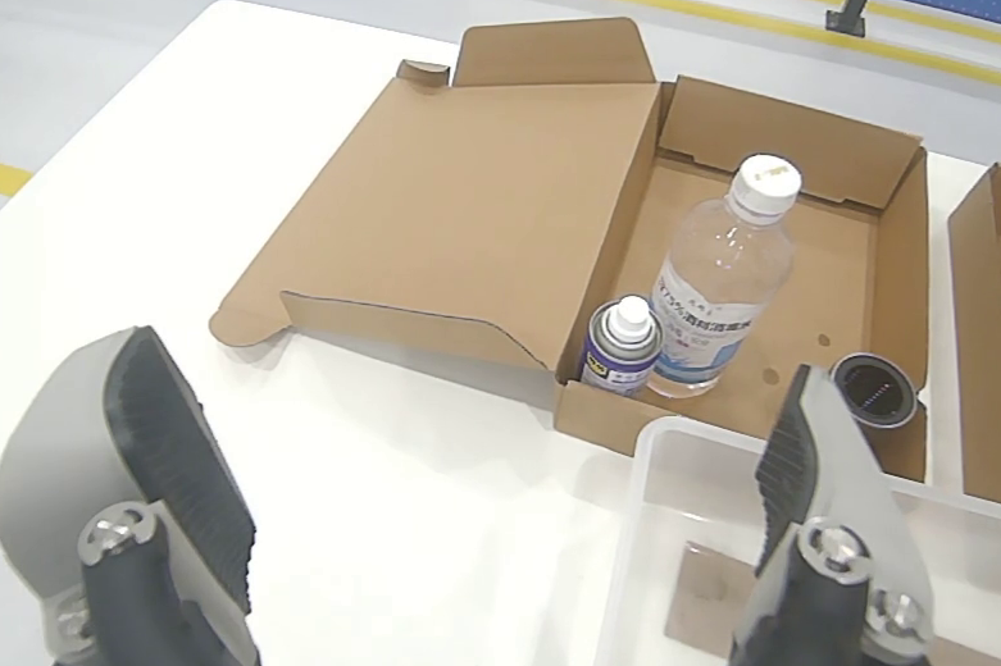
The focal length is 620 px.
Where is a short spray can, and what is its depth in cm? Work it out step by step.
Pixel: (623, 334)
Edge pixels: (587, 336), (659, 350)
Apparent size = √((659 - 587)² + (350 - 336)²) = 73 px
Physical size ≈ 4.0 cm
Depth = focal length × physical size / apparent size = 620 × 4.0 / 73 = 34.0 cm
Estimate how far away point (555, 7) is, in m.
2.146
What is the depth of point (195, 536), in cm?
9.3
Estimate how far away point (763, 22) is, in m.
2.087
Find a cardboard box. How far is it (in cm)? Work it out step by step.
Pixel: (479, 211)
Edge pixels: (335, 156), (926, 318)
Apparent size = √((926 - 335)² + (318 - 156)²) = 613 px
Physical size ≈ 48.2 cm
Depth = focal length × physical size / apparent size = 620 × 48.2 / 613 = 48.8 cm
